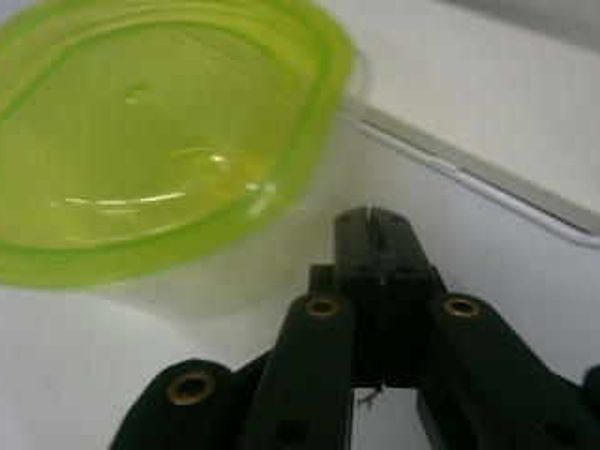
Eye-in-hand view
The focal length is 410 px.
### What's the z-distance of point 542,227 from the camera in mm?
The range from the camera to point 542,227 is 135 mm.

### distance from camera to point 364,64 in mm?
The depth of point 364,64 is 168 mm.

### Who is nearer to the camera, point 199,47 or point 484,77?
Out of point 199,47 and point 484,77, closest to the camera is point 484,77.

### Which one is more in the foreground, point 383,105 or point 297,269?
Of point 383,105 and point 297,269, the shallower in depth is point 297,269.

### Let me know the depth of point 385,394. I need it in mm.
In this image, the depth of point 385,394 is roughly 100 mm.

